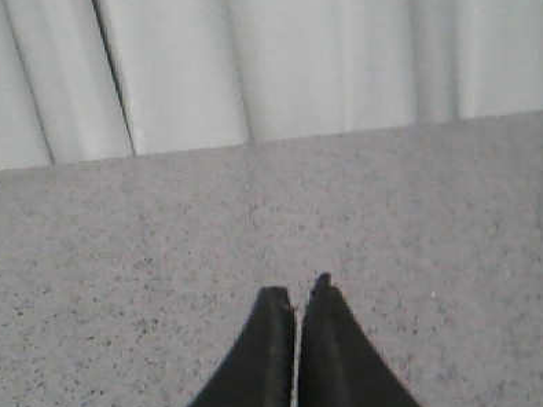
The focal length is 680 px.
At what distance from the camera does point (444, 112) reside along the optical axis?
25.07 inches

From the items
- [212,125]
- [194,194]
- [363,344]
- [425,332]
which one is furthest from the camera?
[212,125]

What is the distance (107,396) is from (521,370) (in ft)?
0.68

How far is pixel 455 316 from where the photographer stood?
0.38m

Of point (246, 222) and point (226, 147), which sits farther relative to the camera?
point (226, 147)

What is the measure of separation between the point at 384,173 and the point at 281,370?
0.47 meters

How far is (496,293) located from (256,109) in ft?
1.02

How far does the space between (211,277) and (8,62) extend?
0.28m

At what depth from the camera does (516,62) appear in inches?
23.81

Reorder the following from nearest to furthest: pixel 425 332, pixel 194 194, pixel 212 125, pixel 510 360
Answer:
1. pixel 510 360
2. pixel 425 332
3. pixel 194 194
4. pixel 212 125

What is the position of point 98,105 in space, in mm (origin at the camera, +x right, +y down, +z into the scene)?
(-151, -86, 595)

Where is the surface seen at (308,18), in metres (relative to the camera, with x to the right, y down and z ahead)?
(0.033, -0.163, 0.586)

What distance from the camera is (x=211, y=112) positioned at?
1.994 ft

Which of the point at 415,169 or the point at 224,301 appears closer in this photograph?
the point at 224,301

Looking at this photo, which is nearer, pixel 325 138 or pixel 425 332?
pixel 425 332

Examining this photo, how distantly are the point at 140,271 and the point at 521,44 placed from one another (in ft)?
1.28

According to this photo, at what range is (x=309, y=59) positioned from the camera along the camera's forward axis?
60.4 cm

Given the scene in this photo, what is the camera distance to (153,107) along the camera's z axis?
601 millimetres

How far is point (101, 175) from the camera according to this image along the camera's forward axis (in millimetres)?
592

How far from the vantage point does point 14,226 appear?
527mm

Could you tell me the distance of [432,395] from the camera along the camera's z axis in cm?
33.6

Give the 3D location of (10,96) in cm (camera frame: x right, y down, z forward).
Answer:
(-22.3, -9.2, 58.7)

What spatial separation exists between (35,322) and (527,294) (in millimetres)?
289
